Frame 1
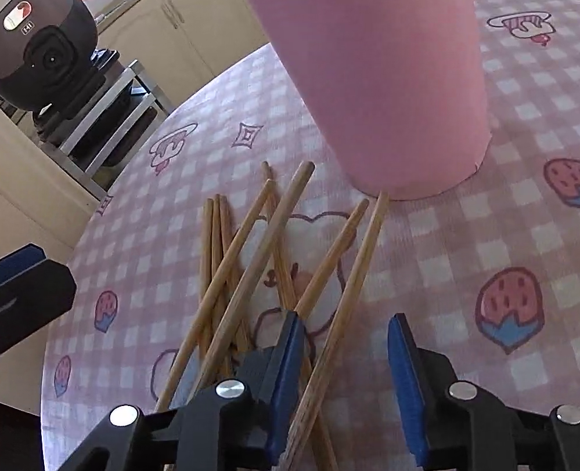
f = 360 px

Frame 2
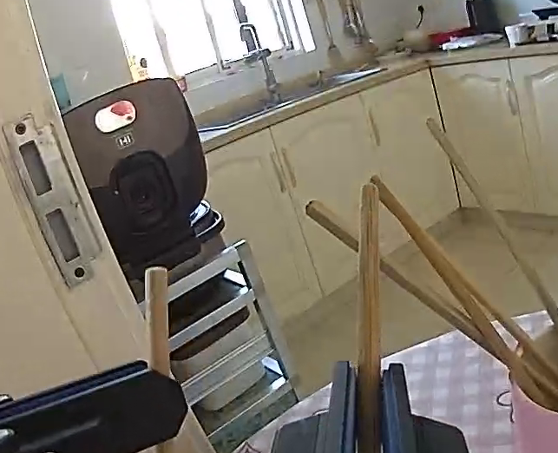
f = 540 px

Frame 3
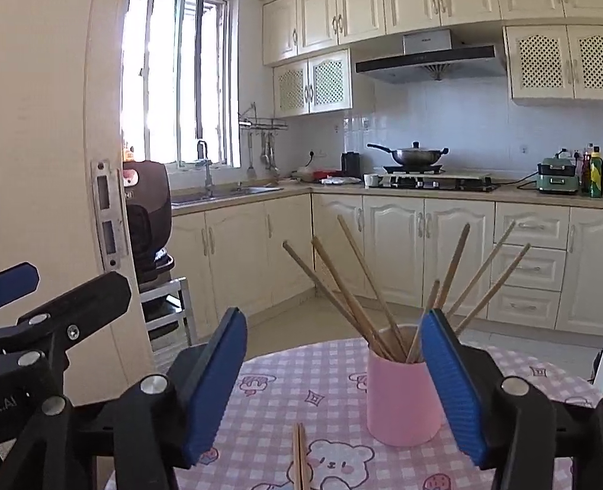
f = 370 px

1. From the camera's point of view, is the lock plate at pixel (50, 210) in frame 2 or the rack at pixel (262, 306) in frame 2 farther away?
The rack.
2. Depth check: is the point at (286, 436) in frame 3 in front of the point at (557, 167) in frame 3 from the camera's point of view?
Yes.
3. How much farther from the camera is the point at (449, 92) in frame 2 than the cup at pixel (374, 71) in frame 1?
2030 mm.
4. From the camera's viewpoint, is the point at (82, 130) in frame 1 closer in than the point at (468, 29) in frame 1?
No.
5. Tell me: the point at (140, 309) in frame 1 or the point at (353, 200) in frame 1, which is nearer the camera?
The point at (353, 200) in frame 1.
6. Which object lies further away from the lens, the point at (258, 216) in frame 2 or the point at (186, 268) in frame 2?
The point at (258, 216) in frame 2.
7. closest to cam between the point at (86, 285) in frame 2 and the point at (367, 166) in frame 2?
The point at (86, 285) in frame 2.
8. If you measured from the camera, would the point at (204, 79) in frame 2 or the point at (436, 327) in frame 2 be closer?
The point at (436, 327) in frame 2.
